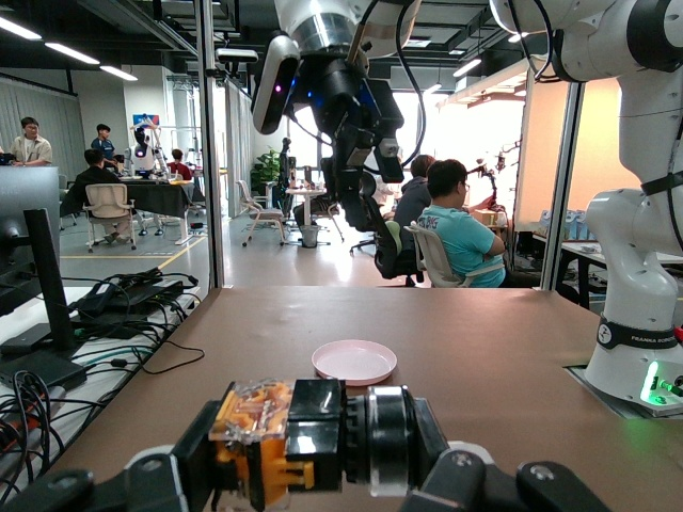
Q: i need the depth for the pink plate near x=354, y=362
A: The range from the camera to the pink plate near x=354, y=362 is 0.91 meters.
Q: the depth at the switch near x=283, y=432?
A: The picture puts the switch near x=283, y=432 at a depth of 0.13 meters.
Q: In three-dimensional space, how far apart are the pink plate near x=354, y=362 and the switch near x=283, y=432?
A: distance from the pink plate near x=354, y=362 to the switch near x=283, y=432 is roughly 0.80 meters
Q: quick check: the point at x=233, y=414 or the point at x=455, y=403 closer to cam?
A: Depth-wise, of the point at x=233, y=414 and the point at x=455, y=403, the nearer is the point at x=233, y=414.
Q: Depth estimate for the point at x=301, y=305, please.
A: Seen from the camera, the point at x=301, y=305 lies at a depth of 1.32 meters.
Q: Say the depth of the point at x=617, y=460.
A: In this image, the depth of the point at x=617, y=460 is roughly 0.64 meters.
Q: Estimate depth: the point at x=600, y=33.
A: In camera coordinates, the point at x=600, y=33 has a depth of 0.59 meters.
Q: How far is the point at x=553, y=457 from where the picture was taken?
A: The distance from the camera to the point at x=553, y=457 is 0.65 meters.
